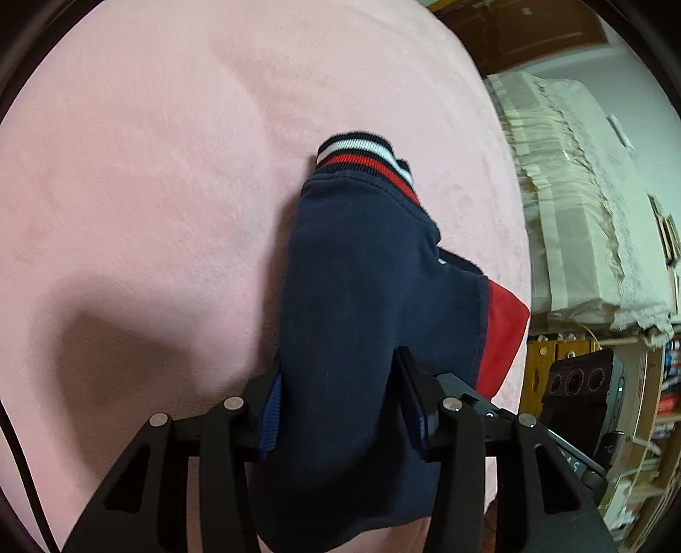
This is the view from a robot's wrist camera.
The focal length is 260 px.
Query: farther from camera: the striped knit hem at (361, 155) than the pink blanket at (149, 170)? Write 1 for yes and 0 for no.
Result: 1
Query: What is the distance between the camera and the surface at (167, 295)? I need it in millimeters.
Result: 97 millimeters
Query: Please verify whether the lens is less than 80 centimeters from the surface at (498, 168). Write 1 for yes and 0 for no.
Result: 1
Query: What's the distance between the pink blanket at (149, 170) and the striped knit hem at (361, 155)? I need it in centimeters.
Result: 11.3 centimeters
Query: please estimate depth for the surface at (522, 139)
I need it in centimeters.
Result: 89.9 centimeters
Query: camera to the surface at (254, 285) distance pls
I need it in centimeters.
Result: 12.4 centimeters
